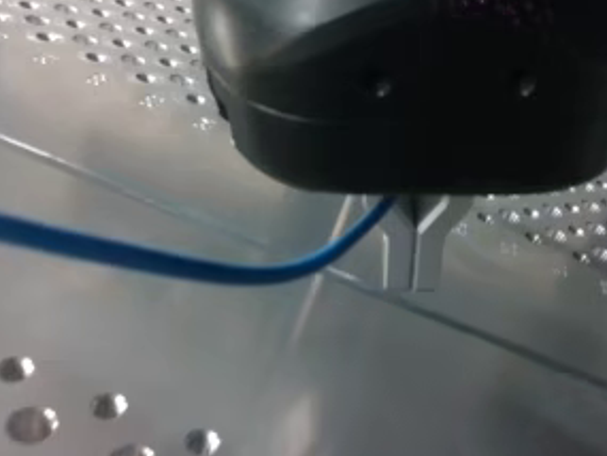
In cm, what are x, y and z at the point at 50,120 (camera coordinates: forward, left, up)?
(21.1, 7.8, 3.3)

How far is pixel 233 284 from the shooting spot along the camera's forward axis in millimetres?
168

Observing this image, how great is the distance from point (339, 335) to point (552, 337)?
0.241 ft

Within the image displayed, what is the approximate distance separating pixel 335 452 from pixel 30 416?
61 mm

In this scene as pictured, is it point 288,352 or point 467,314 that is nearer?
point 288,352

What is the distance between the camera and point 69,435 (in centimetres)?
12.7

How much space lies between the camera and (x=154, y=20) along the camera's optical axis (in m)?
0.300

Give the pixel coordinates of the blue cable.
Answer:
[120,252]

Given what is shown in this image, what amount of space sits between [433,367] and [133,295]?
0.079 m

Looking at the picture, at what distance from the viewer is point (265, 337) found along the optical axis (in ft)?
0.529

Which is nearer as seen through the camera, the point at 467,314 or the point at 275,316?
the point at 275,316

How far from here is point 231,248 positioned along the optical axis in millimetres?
186

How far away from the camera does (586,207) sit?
0.280 m

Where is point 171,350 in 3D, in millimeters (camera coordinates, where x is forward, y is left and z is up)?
(150, 30, -28)

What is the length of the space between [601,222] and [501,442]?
153mm

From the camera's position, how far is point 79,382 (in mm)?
137

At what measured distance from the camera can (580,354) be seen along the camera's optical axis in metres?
0.193

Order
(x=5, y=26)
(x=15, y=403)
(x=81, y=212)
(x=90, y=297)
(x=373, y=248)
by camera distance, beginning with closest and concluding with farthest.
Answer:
(x=15, y=403)
(x=90, y=297)
(x=81, y=212)
(x=373, y=248)
(x=5, y=26)
